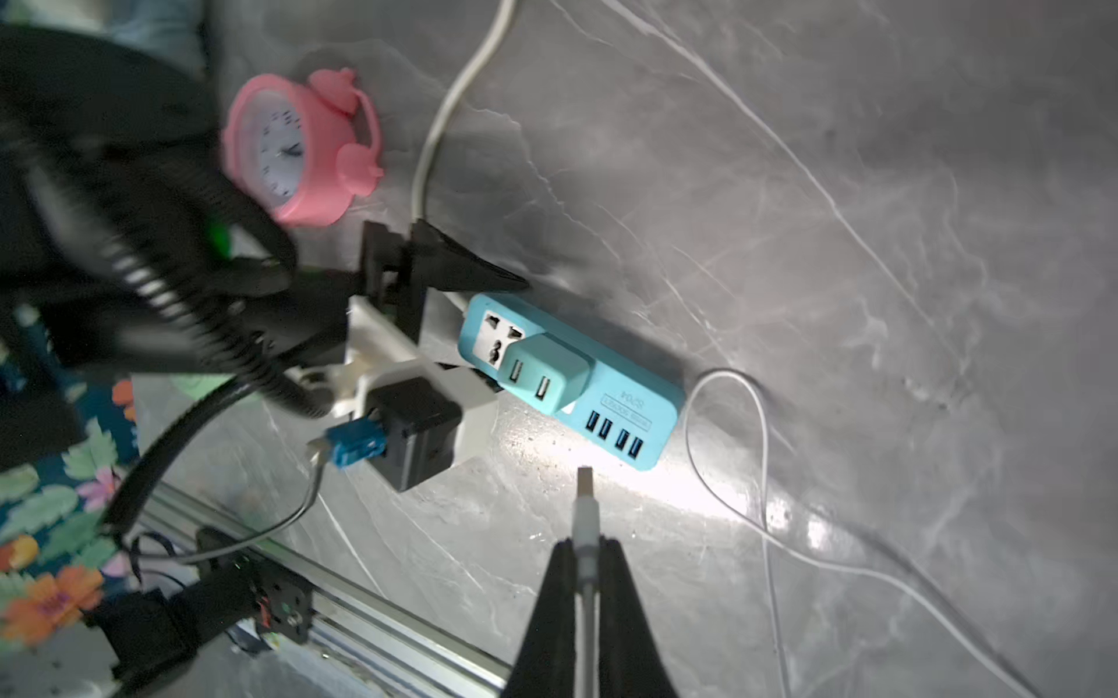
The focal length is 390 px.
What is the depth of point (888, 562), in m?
0.229
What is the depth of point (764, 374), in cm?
24.2
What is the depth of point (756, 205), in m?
0.234
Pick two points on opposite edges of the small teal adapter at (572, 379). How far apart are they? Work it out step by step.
Actual span ≈ 15.6 cm
Endpoints: (465, 319), (669, 435)
Span in the image = √((669 − 465)² + (435 − 319)²) = 235 px
